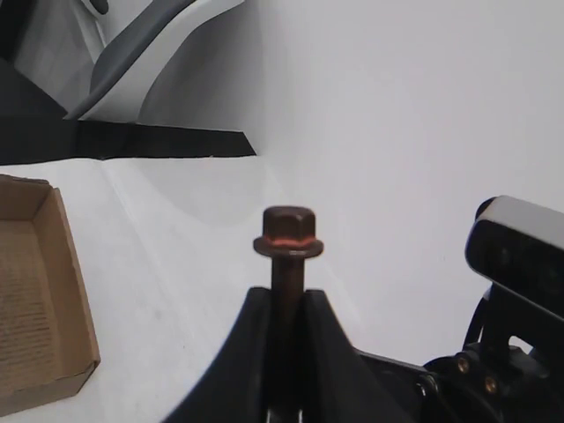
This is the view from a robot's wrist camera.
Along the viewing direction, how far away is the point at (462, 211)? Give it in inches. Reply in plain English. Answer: Looking through the camera, the point at (462, 211) is about 18.7 inches away.
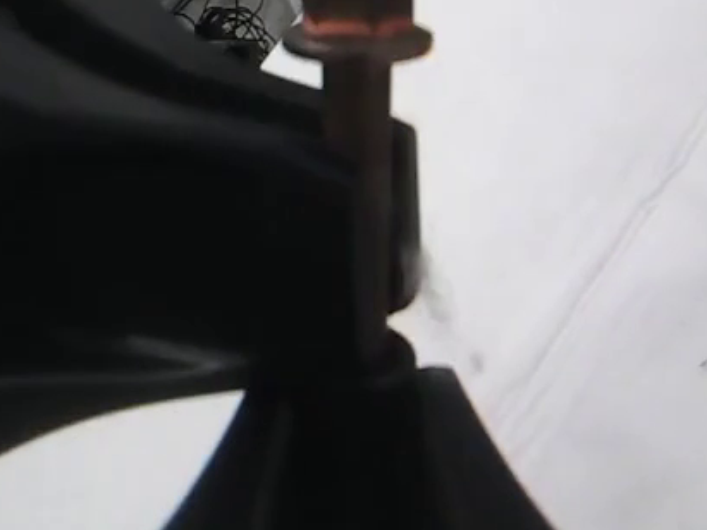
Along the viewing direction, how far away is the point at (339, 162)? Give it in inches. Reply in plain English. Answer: Looking through the camera, the point at (339, 162) is about 4.3 inches away.
